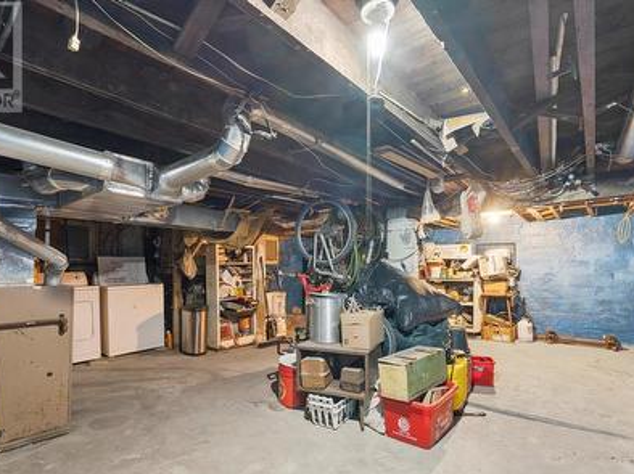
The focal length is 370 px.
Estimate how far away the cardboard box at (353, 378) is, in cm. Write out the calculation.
Edges: (352, 367), (352, 392)
True span ≈ 21.0 cm
Span in pixels = 392 − 367 = 25 px
Distance from the camera = focal length × true span ÷ span in pixels = 370 × 21.0 ÷ 25 = 310.8 cm
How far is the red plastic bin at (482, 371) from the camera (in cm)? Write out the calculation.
Edges: (482, 355), (482, 386)
True span ≈ 33.1 cm
Span in pixels = 386 − 355 = 31 px
Distance from the camera = focal length × true span ÷ span in pixels = 370 × 33.1 ÷ 31 = 395.1 cm
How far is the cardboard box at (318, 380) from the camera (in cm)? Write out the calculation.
Edges: (299, 379), (333, 379)
True span ≈ 29.6 cm
Span in pixels = 333 − 299 = 34 px
Distance from the camera = focal length × true span ÷ span in pixels = 370 × 29.6 ÷ 34 = 322.1 cm
